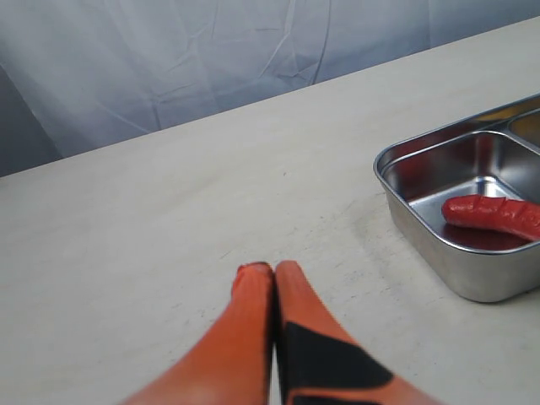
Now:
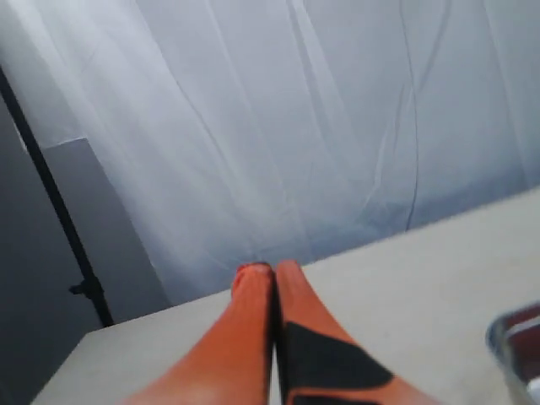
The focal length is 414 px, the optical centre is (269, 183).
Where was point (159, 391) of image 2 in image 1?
on the gripper
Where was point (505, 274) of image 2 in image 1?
[398, 121]
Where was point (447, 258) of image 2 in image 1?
[348, 109]
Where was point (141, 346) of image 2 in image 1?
[27, 197]
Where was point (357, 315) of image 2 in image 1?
[258, 160]
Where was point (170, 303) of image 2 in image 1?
[61, 158]
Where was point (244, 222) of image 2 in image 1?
[141, 69]
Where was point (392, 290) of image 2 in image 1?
[294, 138]
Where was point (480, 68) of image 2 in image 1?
out of view
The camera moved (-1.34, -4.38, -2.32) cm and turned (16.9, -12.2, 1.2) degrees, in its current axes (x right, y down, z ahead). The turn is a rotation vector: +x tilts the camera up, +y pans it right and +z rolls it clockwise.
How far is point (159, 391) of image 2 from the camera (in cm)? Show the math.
In image 1: it moves with the camera, so can't triangulate
Depth ~ 6.1 cm
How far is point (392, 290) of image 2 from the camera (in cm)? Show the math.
In image 1: (294, 138)
Lens distortion: small
Corrected for the turn = (294, 138) rotated by (-16.9, 12.2, -1.2) degrees = (387, 261)
Disparity in y = 261 - 290 = -29 px
Pixels from centre = 261 - 183 = 78 px
Depth = (focal length * move down - pixels from centre * move ahead) / disparity = (414 * (-4.38) - 78 * (-2.32)) / (-29) = (-1813.32 - (-180.96)) / (-29) = -1632.36 / (-29) = 56.3 cm
